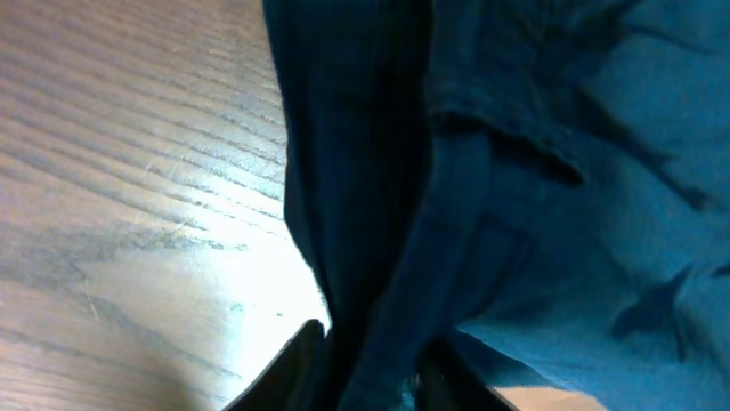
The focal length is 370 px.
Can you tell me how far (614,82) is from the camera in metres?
0.139

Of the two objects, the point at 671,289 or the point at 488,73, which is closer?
the point at 488,73

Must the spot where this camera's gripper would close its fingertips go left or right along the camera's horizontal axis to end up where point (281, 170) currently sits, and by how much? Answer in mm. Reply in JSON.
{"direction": "left", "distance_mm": 33}

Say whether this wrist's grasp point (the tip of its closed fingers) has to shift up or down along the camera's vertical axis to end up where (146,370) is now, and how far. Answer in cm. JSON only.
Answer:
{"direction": "down", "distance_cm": 4.4}

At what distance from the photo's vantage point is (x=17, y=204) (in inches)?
5.63

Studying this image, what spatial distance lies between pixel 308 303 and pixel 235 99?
0.302 ft

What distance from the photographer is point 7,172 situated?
0.139 meters

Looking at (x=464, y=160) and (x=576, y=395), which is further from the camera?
(x=576, y=395)

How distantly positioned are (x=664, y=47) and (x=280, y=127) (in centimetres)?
14.6

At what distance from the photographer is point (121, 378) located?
0.174 metres

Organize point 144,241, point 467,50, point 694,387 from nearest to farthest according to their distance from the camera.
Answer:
point 467,50 < point 144,241 < point 694,387

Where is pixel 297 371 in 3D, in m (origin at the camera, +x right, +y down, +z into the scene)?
(-0.013, 0.030, 0.067)

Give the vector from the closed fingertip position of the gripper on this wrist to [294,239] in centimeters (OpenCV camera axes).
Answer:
(-2.9, -2.0, 6.1)

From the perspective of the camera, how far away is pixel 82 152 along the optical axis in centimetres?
13.9

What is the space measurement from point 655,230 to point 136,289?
0.744ft

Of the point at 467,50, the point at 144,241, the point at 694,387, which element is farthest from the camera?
the point at 694,387

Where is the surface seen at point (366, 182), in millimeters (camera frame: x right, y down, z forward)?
(0, -9, 144)

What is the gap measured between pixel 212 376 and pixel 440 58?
0.175m

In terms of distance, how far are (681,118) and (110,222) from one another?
0.230 m

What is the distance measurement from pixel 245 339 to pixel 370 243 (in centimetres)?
8.1

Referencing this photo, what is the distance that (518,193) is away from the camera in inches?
5.95

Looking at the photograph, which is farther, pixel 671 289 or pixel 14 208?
pixel 671 289

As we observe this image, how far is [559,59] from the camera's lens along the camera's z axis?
13.7 centimetres

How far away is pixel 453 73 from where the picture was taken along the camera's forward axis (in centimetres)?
13.5

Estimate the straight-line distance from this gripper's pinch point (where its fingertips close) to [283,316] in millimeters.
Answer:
85

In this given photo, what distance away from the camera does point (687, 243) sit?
0.533 feet

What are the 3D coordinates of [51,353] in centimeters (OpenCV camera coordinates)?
(-14.3, 6.7, 16.7)
